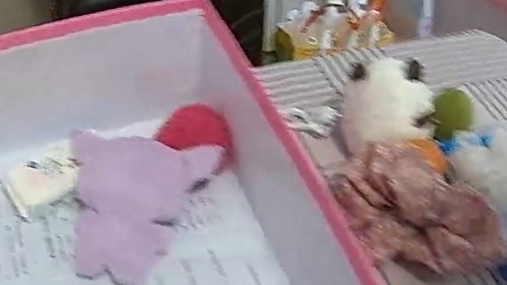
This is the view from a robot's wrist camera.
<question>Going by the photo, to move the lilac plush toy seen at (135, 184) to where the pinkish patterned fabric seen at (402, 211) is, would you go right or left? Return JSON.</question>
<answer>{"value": "right"}</answer>
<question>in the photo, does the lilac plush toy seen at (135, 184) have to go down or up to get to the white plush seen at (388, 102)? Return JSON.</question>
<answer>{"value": "up"}</answer>
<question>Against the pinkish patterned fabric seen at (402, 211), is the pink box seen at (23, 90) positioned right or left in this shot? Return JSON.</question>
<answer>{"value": "left"}</answer>
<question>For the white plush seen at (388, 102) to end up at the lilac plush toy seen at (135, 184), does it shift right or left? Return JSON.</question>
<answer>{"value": "left"}</answer>
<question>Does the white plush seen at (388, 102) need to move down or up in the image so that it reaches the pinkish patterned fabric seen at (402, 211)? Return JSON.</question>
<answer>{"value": "down"}</answer>
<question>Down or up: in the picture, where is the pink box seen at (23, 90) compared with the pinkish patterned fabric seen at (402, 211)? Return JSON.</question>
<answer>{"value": "up"}</answer>
